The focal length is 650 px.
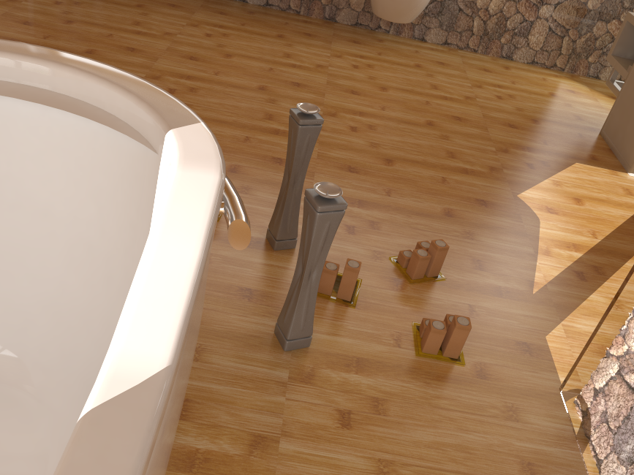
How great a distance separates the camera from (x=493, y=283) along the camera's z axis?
7.09 ft

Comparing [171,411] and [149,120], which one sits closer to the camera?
[171,411]

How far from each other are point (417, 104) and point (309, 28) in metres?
1.08

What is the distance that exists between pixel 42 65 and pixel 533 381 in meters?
1.46

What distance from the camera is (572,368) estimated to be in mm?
1748

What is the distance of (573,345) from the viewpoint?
1974 millimetres

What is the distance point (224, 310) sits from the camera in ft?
5.86

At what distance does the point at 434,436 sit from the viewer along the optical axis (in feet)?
5.16

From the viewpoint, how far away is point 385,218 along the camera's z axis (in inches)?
92.9

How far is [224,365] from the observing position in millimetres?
1627

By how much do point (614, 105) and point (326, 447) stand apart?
273 cm

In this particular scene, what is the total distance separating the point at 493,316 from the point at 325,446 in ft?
2.57

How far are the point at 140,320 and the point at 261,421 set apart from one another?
0.75 metres

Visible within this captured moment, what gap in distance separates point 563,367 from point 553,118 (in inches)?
81.2

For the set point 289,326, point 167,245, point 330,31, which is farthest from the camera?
point 330,31

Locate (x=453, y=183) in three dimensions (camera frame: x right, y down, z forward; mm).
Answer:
(567, -223, 2696)

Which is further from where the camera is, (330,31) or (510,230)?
(330,31)

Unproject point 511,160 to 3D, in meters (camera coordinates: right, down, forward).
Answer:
(0.90, -0.36, 3.00)

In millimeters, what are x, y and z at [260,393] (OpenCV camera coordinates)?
(-137, 380, 1574)

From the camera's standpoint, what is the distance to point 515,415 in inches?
66.3

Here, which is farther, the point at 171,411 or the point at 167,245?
the point at 167,245

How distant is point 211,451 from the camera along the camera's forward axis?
1.41 m

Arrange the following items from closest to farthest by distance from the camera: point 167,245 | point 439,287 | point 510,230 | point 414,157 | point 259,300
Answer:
point 167,245 → point 259,300 → point 439,287 → point 510,230 → point 414,157
